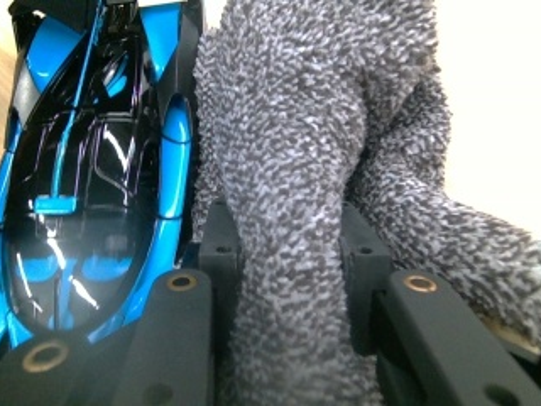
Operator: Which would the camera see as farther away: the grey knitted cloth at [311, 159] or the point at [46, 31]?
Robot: Between the point at [46, 31] and the grey knitted cloth at [311, 159], the one that lies farther from the camera is the point at [46, 31].
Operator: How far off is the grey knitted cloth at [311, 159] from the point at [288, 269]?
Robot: The 3D distance between the point at [288, 269] and the grey knitted cloth at [311, 159] comes to 20 millimetres.
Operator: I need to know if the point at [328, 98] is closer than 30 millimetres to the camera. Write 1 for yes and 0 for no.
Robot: 0
